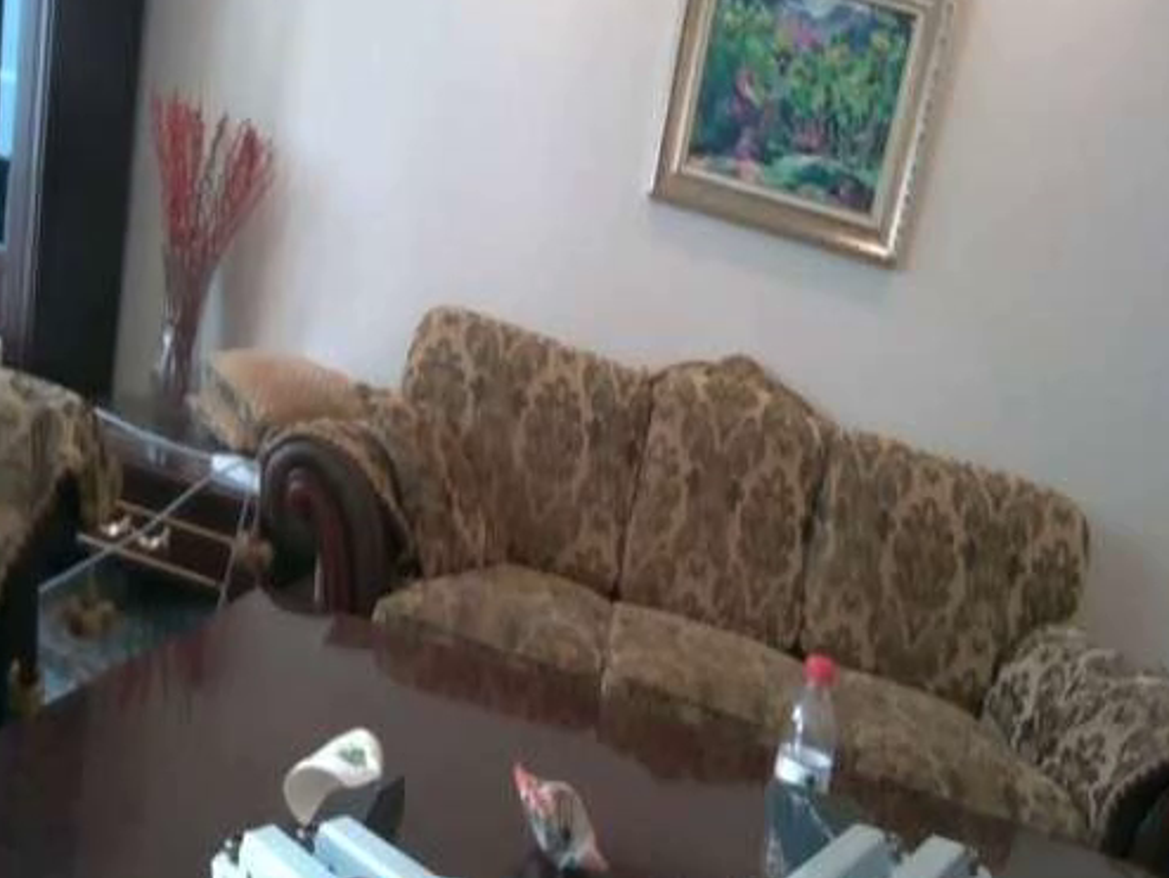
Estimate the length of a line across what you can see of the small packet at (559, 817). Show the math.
Actual span ≈ 7.1 cm
Edge pixels: (530, 829), (586, 808)
Span in the image = √((586 − 530)² + (829 − 808)²) = 60 px
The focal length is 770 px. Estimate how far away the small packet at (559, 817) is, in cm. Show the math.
Depth = focal length × actual span ÷ span in the image = 770 × 7.1 ÷ 60 = 91.1 cm
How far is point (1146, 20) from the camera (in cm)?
230.2
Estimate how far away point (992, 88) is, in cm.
237.6
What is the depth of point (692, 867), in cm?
88.0
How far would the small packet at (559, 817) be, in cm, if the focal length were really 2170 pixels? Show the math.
Depth = focal length × actual span ÷ span in the image = 2170 × 7.1 ÷ 60 = 256.8 cm
